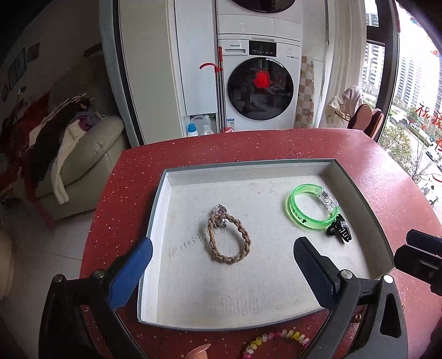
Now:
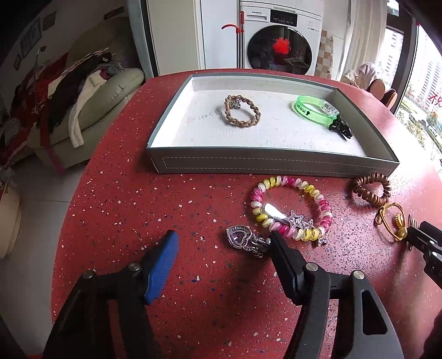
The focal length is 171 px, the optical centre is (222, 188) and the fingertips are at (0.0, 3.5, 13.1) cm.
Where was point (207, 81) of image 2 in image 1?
[186, 176]
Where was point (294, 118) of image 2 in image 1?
[288, 229]
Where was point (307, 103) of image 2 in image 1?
[301, 193]
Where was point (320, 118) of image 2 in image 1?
[317, 224]
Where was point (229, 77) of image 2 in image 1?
[211, 169]
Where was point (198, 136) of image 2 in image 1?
[183, 282]
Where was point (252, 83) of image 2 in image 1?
[238, 173]
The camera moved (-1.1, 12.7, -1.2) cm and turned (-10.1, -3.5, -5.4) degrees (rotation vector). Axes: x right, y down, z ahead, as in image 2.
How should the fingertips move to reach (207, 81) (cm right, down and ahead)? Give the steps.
Same point in image 1: (186, 176)
Lens distortion: too large to triangulate
Depth ≈ 26.6 cm
Right of the camera ≈ -2.7 cm
Down from the camera ≈ -19.6 cm
From the fingertips = (right, down, depth) - fingertips = (-2.7, -19.6, 26.6) - (0.0, 3.5, 13.1) = (-2.7, -23.1, 13.5) cm
If I closed now, would that point be between the fingertips? no
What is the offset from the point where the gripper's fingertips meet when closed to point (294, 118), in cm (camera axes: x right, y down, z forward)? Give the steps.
Same point in image 1: (288, 229)
Lens distortion: too large to triangulate
Depth ≈ 21.6 cm
Right of the camera ≈ 10.4 cm
Down from the camera ≈ -10.3 cm
From the fingertips = (right, down, depth) - fingertips = (10.4, -10.3, 21.6) - (0.0, 3.5, 13.1) = (10.4, -13.8, 8.5) cm
If I closed now, would that point be between the fingertips? no
